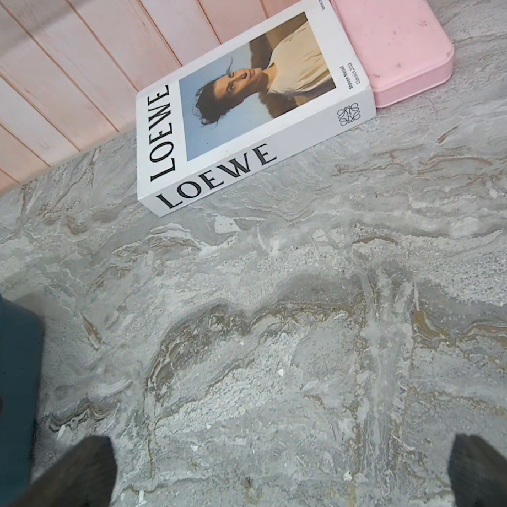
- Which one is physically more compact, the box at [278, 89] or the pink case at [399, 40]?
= pink case
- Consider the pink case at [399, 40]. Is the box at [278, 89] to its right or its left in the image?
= left
